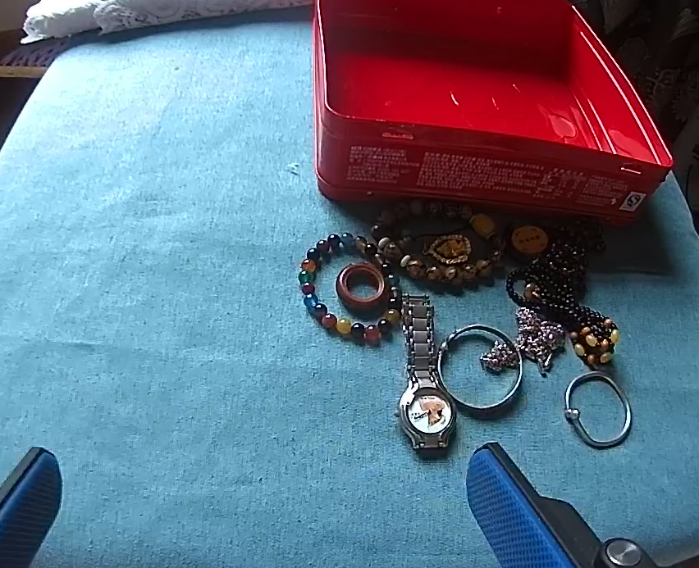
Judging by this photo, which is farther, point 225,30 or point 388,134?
point 225,30

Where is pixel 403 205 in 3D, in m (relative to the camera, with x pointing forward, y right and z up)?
(0.314, 0.034, 0.049)

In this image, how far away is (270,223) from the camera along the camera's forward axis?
307 millimetres

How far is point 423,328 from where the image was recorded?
0.889ft

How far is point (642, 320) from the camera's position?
0.304m

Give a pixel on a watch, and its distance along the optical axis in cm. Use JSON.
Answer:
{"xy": [425, 394], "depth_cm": 25.2}

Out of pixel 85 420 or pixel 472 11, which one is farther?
pixel 472 11

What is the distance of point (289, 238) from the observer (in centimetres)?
30.3

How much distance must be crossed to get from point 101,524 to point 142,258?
0.157 m

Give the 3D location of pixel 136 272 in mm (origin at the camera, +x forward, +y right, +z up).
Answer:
(278, -125, 7)

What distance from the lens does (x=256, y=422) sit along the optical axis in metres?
0.242

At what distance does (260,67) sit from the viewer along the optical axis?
1.290 ft

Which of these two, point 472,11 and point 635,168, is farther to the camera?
point 472,11

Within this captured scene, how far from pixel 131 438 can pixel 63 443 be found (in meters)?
0.038

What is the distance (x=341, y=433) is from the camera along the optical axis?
0.244m

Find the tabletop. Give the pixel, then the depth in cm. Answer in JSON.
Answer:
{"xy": [134, 271], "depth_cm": 27.9}

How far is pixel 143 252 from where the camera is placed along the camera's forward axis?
0.286 meters

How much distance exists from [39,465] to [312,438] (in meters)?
0.165

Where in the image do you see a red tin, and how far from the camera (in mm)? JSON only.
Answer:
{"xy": [478, 91], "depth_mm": 408}

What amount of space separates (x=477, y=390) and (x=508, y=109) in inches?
10.06
